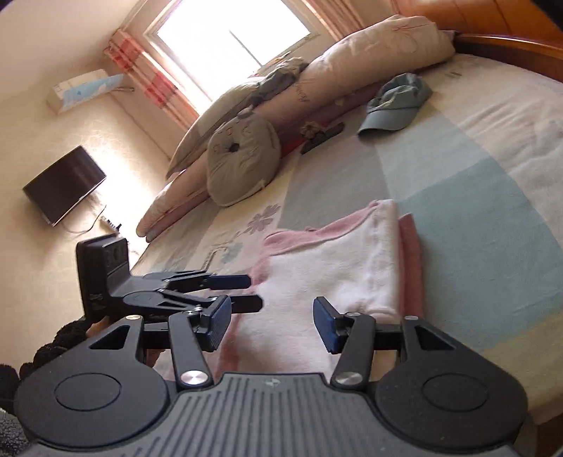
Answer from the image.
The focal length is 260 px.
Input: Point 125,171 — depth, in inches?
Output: 88.5 inches
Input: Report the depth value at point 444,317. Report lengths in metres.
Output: 0.192 metres
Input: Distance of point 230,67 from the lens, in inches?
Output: 93.7 inches
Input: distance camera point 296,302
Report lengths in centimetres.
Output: 28.0 centimetres
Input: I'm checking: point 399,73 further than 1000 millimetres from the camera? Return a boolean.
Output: false
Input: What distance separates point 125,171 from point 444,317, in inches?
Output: 107.2 inches
